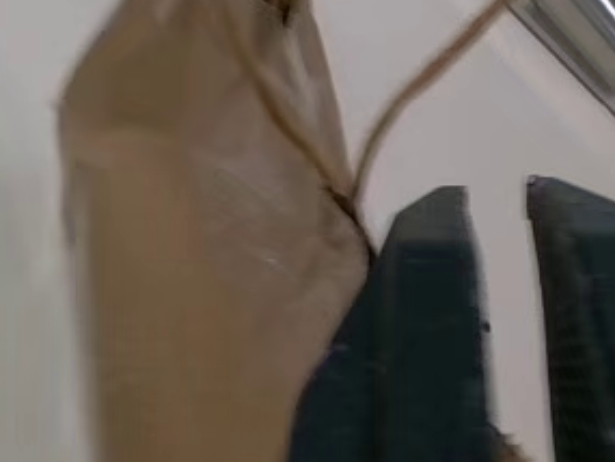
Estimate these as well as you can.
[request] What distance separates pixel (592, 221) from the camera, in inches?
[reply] 3.1in.
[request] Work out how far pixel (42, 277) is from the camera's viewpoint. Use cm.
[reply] 28.9cm.
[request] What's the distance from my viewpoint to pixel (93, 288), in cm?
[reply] 26.1cm.
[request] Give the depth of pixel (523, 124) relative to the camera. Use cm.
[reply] 43.0cm.
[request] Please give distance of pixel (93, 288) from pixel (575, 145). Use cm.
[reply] 27.2cm.
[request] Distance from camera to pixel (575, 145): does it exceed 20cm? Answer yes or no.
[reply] Yes.
